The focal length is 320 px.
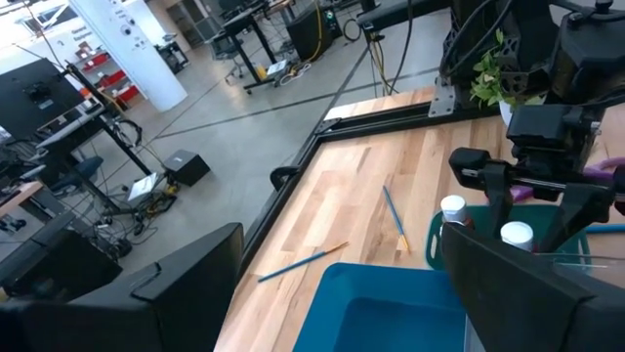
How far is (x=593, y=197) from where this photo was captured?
0.907 feet

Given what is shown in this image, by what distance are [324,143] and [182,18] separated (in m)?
6.004

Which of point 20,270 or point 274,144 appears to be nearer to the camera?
point 20,270

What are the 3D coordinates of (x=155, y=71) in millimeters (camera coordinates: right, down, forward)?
(-2459, -1648, 4842)

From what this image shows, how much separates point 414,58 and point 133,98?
462.1cm

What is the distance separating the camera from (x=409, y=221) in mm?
507

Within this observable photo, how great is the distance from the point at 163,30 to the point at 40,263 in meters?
4.624

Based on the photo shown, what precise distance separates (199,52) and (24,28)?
2607 mm

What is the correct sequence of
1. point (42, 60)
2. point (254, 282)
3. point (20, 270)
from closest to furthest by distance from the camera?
point (254, 282) < point (20, 270) < point (42, 60)

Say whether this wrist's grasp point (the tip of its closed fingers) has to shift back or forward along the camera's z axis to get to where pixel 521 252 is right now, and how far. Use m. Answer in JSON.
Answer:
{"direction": "back", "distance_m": 0.029}

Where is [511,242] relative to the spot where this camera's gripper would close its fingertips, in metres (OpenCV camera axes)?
(0.178, 0.041, 0.191)

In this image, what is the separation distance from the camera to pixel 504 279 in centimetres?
7.7

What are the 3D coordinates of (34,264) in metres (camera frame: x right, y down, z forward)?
(-1.872, 0.570, 2.089)

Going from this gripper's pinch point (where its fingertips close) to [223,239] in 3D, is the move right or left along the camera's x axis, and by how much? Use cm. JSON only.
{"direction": "left", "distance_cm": 3.6}

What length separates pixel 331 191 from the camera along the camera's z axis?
2.157 feet

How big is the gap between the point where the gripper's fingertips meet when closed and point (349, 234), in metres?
0.444

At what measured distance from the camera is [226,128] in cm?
404.2

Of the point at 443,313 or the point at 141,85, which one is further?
the point at 141,85

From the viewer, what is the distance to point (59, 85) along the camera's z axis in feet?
8.848

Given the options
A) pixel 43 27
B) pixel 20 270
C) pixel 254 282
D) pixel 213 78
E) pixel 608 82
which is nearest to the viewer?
pixel 608 82

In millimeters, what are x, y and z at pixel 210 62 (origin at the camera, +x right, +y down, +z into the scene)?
(-2003, -2230, 6020)

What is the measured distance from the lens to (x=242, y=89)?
508.8 centimetres

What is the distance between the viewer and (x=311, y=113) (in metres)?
3.273

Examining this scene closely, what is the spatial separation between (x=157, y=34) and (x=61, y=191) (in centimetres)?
346.0

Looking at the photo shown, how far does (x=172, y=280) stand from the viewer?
66 millimetres

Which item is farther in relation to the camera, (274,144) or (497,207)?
(274,144)

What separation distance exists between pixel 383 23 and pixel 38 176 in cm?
311.2
